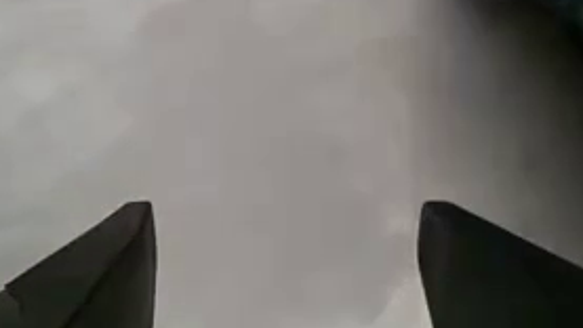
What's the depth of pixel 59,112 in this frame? 13.0 centimetres.
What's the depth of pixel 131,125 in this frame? 14.1 centimetres.
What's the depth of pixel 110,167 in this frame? 13.7 centimetres.
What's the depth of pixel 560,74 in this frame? 27.0 centimetres.
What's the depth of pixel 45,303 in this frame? 7.0 centimetres.
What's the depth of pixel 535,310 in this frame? 7.7 centimetres.
